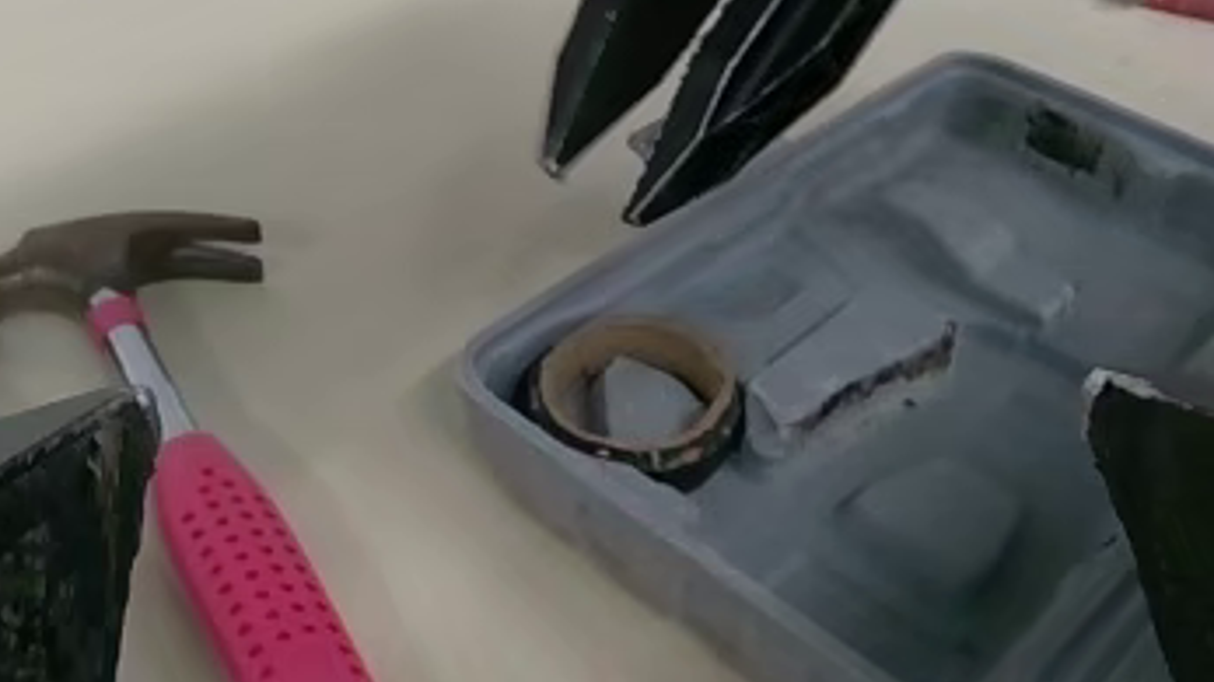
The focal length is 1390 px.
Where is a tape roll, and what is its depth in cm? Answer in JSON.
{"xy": [558, 386], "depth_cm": 27.1}
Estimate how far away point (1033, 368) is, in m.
0.288
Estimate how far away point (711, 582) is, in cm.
23.0
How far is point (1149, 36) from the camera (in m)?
0.434
